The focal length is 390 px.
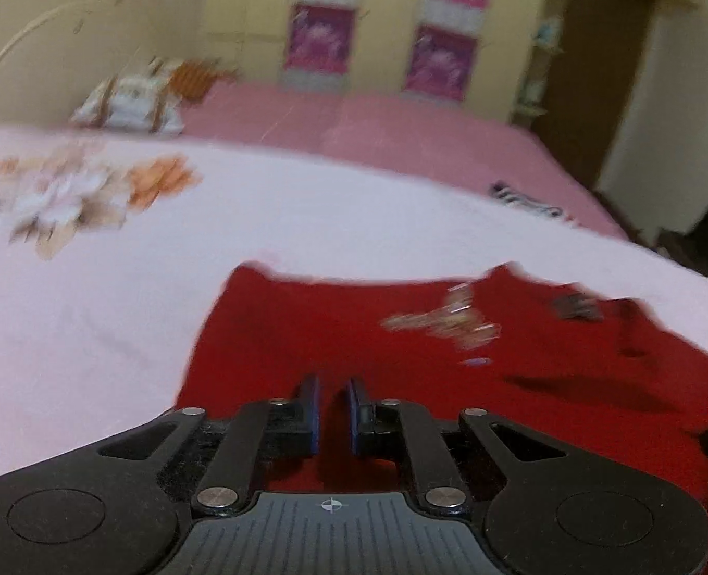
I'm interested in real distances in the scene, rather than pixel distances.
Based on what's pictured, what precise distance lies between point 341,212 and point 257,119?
118.1cm

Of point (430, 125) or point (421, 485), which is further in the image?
point (430, 125)

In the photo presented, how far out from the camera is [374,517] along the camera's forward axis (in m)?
0.056

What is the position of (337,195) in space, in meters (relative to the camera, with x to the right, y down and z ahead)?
(-0.012, -0.069, 0.288)

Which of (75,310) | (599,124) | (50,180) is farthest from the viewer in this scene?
(599,124)

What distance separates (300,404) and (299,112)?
1.474 meters

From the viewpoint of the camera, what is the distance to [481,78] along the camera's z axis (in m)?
2.030

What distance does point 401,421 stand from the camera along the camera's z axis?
92mm

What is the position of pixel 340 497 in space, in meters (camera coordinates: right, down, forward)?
(-0.002, 0.037, 0.061)

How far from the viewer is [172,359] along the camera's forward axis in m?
0.155

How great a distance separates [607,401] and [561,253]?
16.2cm

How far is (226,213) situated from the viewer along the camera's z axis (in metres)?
0.245

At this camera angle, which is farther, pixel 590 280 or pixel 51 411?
pixel 590 280

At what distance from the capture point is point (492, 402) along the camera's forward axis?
15.0 centimetres

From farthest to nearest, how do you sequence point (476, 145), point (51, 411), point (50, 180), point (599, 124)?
point (599, 124) → point (476, 145) → point (50, 180) → point (51, 411)

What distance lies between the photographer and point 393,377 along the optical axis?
153 mm

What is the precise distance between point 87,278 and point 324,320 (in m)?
0.134

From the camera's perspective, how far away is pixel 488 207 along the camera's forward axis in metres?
0.327

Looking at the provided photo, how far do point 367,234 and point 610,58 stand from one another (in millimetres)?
3192

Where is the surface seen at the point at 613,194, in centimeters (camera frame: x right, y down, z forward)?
(223.7, -79.3, 272.6)

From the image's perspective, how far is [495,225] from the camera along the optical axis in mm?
302

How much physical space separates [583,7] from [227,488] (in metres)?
3.230

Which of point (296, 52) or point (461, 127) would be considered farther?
point (296, 52)
